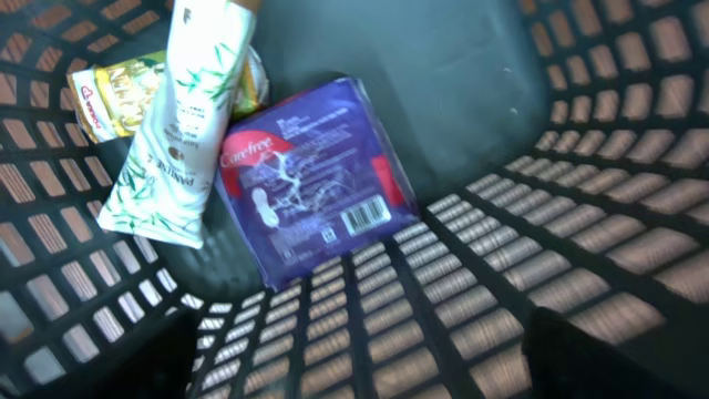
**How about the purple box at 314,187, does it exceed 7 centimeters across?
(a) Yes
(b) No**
a

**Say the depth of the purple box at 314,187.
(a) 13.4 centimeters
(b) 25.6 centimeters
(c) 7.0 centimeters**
b

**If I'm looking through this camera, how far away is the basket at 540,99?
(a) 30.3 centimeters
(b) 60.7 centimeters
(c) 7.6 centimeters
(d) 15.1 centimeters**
a

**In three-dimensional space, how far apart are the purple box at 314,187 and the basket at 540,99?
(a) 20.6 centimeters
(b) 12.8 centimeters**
a

